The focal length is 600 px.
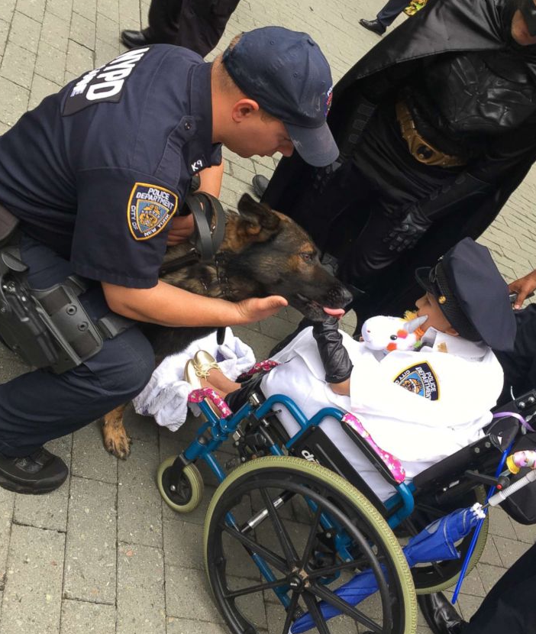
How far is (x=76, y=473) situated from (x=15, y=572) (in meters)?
0.53

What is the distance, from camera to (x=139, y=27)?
5973 millimetres

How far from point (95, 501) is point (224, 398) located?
2.41ft

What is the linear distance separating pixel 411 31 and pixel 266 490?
2.34m

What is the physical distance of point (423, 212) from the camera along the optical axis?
3.41m

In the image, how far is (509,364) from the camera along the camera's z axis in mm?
3314

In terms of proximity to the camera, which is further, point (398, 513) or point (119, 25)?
point (119, 25)

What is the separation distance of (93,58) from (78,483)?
391 cm

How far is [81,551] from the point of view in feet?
7.94

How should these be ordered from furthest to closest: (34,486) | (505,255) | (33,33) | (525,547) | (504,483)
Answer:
(505,255) > (33,33) > (525,547) > (34,486) > (504,483)

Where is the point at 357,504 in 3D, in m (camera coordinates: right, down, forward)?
(0.30, 0.64, 2.03)

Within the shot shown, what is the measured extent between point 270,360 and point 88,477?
38.0 inches

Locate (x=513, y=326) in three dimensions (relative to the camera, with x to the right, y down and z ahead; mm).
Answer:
(993, 39, 2409)

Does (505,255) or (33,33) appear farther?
(505,255)

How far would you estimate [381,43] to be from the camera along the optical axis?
3.18 metres

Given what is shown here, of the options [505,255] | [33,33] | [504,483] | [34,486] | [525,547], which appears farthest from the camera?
[505,255]

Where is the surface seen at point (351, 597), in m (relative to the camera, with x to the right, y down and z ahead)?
(0.31, 1.04, 2.21)

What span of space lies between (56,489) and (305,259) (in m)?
1.45

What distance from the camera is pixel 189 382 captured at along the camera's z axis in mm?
3084

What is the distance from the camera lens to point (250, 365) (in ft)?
11.4

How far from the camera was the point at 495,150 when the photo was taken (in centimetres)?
317

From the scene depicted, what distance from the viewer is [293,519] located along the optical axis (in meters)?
3.14

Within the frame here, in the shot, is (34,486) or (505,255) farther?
(505,255)
